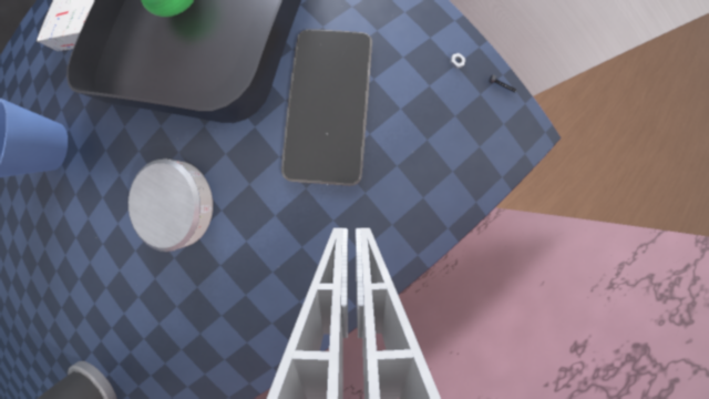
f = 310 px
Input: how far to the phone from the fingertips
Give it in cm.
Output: 18.8cm.
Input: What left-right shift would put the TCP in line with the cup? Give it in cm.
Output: Left 35.2cm.
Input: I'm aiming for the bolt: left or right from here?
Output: Right.
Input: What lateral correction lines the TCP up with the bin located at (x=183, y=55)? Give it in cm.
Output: Left 17.7cm.
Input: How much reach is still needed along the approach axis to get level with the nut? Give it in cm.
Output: 22.3cm.
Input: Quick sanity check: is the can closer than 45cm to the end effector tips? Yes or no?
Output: Yes.
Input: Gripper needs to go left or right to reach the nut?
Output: Right.
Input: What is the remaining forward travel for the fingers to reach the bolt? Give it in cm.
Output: 20.8cm.
